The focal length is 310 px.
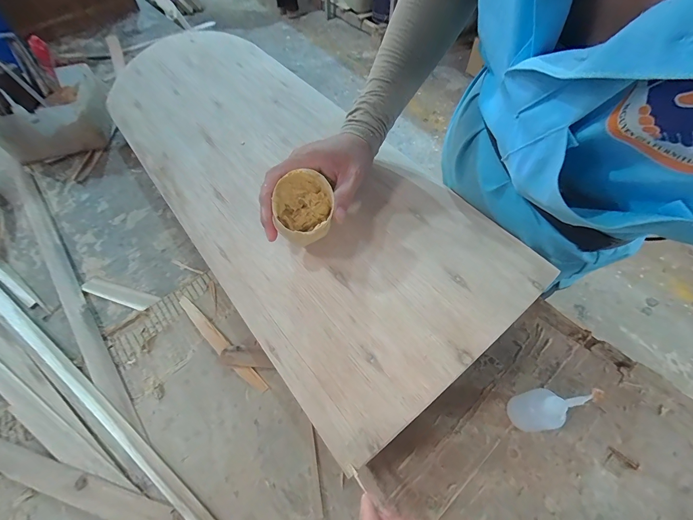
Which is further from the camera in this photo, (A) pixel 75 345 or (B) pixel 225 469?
(A) pixel 75 345

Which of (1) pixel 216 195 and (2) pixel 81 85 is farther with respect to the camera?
(2) pixel 81 85

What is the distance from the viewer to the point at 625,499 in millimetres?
279

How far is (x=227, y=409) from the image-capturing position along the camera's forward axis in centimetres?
32.4

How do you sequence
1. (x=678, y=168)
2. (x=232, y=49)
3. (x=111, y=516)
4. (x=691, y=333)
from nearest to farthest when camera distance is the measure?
(x=678, y=168) < (x=111, y=516) < (x=232, y=49) < (x=691, y=333)

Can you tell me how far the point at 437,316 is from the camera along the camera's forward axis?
10.60 inches

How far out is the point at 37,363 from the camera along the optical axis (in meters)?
0.351

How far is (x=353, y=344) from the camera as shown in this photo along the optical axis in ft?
0.908

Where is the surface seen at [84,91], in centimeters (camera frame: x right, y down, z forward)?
(-48.7, -31.4, 57.3)

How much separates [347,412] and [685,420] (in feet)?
1.122

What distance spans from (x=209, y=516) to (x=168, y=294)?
253mm

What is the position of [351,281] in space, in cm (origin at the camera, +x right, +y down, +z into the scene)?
(0.4, 2.1, 29.6)

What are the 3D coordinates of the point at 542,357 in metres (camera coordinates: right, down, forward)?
(0.223, 0.111, 0.349)

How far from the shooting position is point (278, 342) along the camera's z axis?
0.312 meters

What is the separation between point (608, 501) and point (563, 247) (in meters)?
0.244

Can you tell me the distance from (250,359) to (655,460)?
415 millimetres

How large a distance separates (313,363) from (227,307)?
162 mm

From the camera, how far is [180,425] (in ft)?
1.035

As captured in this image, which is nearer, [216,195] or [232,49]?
[216,195]

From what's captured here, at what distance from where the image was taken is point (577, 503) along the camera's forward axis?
27.7 centimetres

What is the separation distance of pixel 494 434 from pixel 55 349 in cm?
50.2

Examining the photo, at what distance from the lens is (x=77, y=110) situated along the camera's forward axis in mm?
528

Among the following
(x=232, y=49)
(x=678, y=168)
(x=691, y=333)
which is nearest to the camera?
(x=678, y=168)
